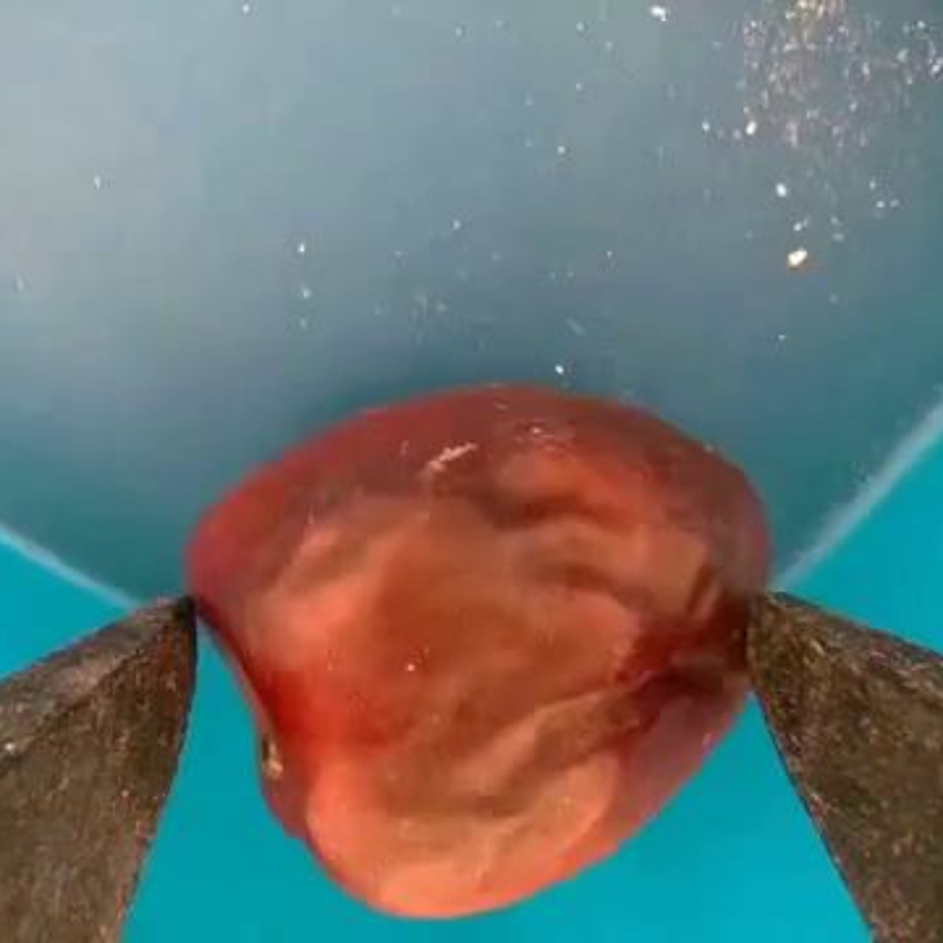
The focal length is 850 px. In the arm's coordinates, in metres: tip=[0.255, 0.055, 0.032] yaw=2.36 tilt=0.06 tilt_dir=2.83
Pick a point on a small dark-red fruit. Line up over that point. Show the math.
Small dark-red fruit: at (472, 643)
Where the gripper would land: (493, 626)
Offset right in the image ≈ -0.005 m
Offset up in the image ≈ 0.006 m
Image right, in the arm's axes = (cos(yaw), sin(yaw)) = (cos(2.36), sin(2.36)) = (-0.710, 0.704)
Image up, in the arm's axes = (-sin(yaw), cos(yaw)) = (-0.704, -0.710)
Move = offset right × image right + offset up × image up = -0.005 × (-0.710, 0.704) + 0.006 × (-0.704, -0.710) = (-0.001, -0.008) m
New position = tip + move = (0.255, 0.055) + (-0.001, -0.008) = (0.254, 0.047) m
Distance to move = √((-0.001)² + (-0.008)²) = 0.008 m
Lined up already (within 0.02 m)? 0.008 < 0.02, so yes
